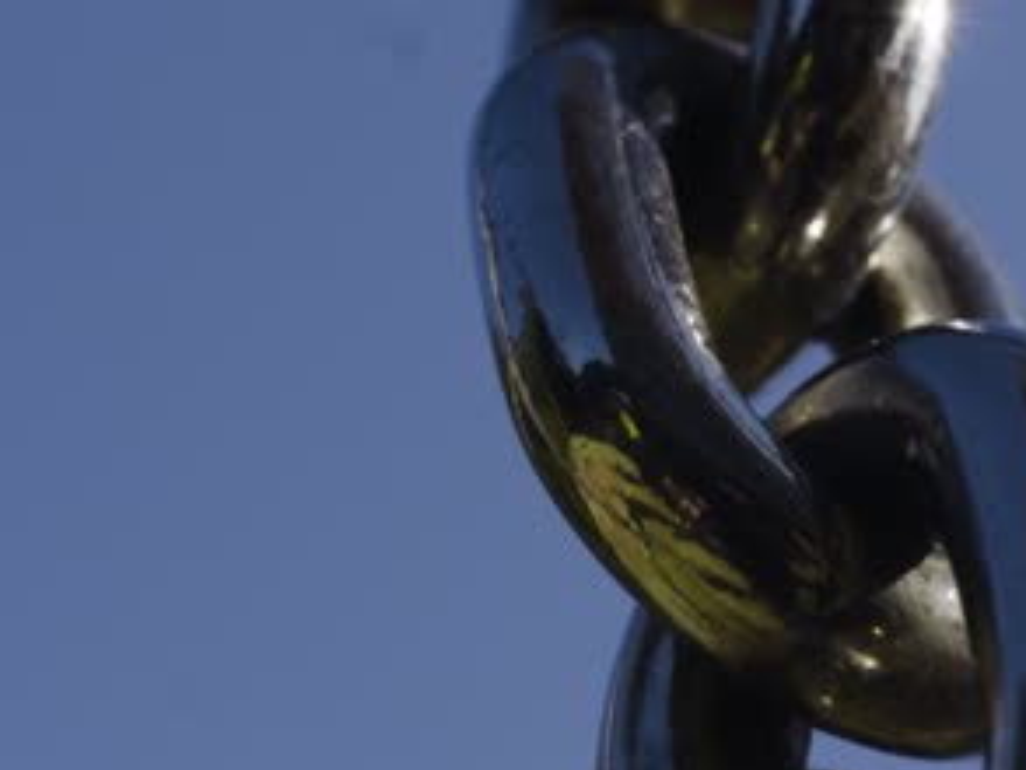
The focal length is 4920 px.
- viewer distance to the spot at x=660, y=656: 0.301 meters
- camera-to-polished steel link at x=681, y=407 distance: 0.286 meters
- camera depth of the spot at x=922, y=75: 0.313 meters
- the spot at x=782, y=12 to the polished steel link at x=681, y=407 dist: 0.037 meters
- depth reading for the spot at x=782, y=12: 0.312 meters
- the spot at x=730, y=138 to the spot at x=922, y=75 dist: 0.014 meters
- distance from camera to the spot at x=730, y=138: 0.319 meters
